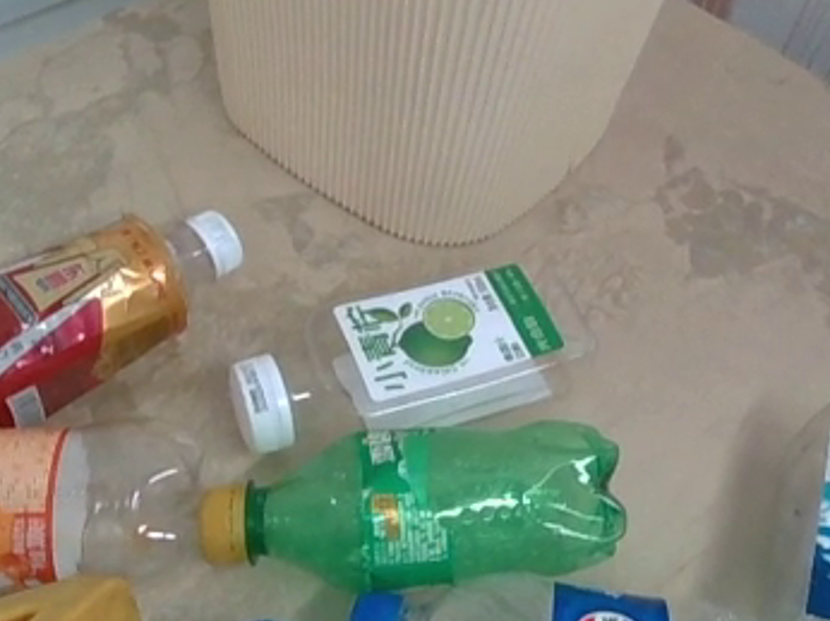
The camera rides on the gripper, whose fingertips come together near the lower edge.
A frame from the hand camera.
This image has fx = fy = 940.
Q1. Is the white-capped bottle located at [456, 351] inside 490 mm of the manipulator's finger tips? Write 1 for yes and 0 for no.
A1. 1

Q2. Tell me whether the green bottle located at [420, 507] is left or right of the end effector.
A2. Measured against the claw, the green bottle located at [420, 507] lies left.

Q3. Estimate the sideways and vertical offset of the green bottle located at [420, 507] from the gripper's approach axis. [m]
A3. In the end effector's frame, pointing the fingers straight at the green bottle located at [420, 507] calls for a shift of 0.033 m left and 0.159 m down.

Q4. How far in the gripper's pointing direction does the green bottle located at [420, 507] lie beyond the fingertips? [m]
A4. The axial distance from the jaws to the green bottle located at [420, 507] is 0.202 m.

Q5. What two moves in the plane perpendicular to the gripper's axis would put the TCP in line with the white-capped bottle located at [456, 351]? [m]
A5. The in-plane displacement from the gripper axis to the white-capped bottle located at [456, 351] amounts to 0.023 m left and 0.141 m down.

